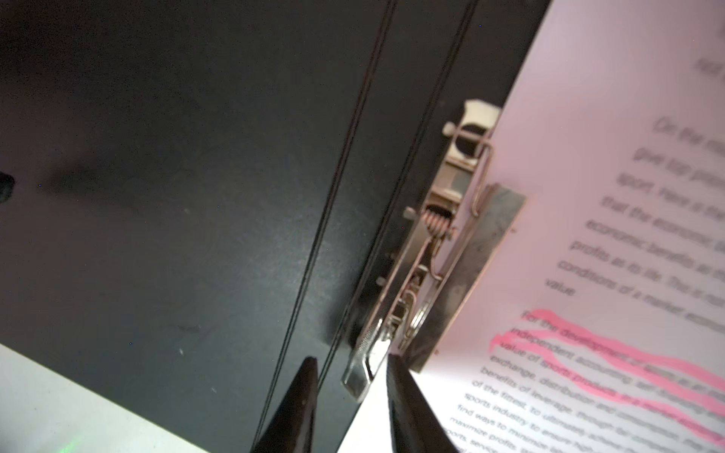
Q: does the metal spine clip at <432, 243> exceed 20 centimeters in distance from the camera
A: No
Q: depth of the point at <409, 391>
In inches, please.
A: 2.9 inches or so.
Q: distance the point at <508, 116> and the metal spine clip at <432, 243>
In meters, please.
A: Roughly 0.040 meters.
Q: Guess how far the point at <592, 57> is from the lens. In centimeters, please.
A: The camera is 6.3 centimeters from the point at <592, 57>.
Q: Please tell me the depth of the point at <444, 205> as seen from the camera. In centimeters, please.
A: It's 8.0 centimeters away.
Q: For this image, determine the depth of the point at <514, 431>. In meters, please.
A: Approximately 0.102 meters.
